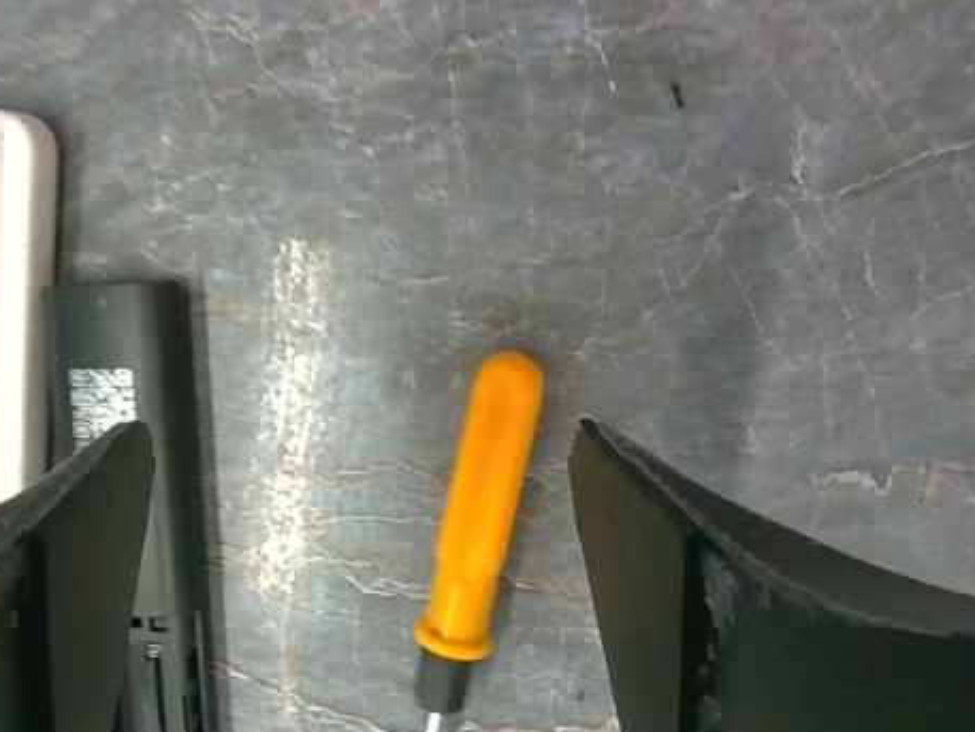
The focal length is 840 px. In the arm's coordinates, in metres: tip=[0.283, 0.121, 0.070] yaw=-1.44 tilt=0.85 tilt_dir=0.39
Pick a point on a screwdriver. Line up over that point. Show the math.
Screwdriver: at (453, 634)
Going straight down, the gripper lands at: (435, 392)
Error right in the image ≈ 0.008 m
Error up in the image ≈ -0.056 m
Image right, in the arm's axes = (cos(yaw), sin(yaw)) = (cos(-1.44), sin(-1.44)) = (0.130, -0.991)
Image up, in the arm's axes = (-sin(yaw), cos(yaw)) = (0.991, 0.130)
Move = error right × image right + error up × image up = 0.008 × (0.130, -0.991) + (-0.056) × (0.991, 0.130) = (-0.054, -0.015) m
New position = tip + move = (0.283, 0.121) + (-0.054, -0.015) = (0.229, 0.106) m
Length of the move = √((-0.054)² + (-0.015)²) = 0.056 m
Lined up already (within 0.02 m)? 0.056 ≥ 0.02, so no
